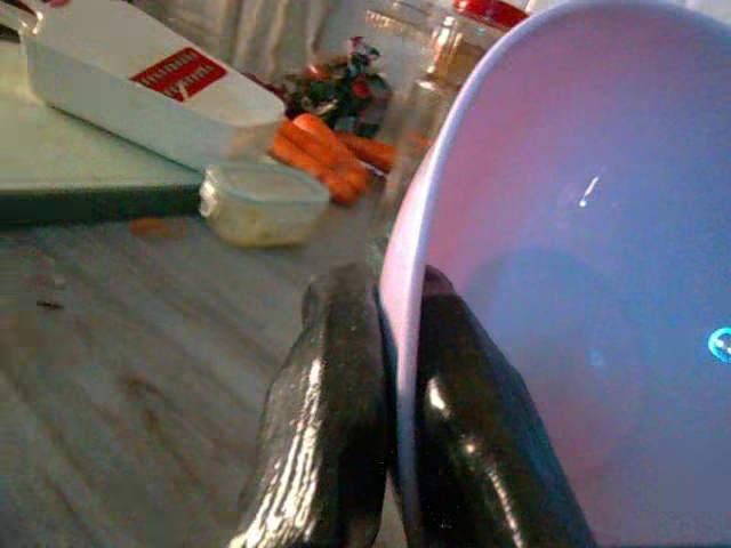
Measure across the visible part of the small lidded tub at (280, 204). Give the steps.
Physical size ≈ 9.0 cm
Endpoints: (200, 204), (328, 204)
Apparent size = 328 - 200 = 128 px
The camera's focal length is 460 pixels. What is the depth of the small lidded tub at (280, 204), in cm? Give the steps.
Depth = focal length × physical size / apparent size = 460 × 9.0 / 128 = 32.3 cm
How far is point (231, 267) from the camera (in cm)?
30.0
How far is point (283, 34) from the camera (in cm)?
91.0
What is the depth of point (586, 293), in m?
0.143
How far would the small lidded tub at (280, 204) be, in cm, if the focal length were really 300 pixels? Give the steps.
Depth = focal length × physical size / apparent size = 300 × 9.0 / 128 = 21.1 cm
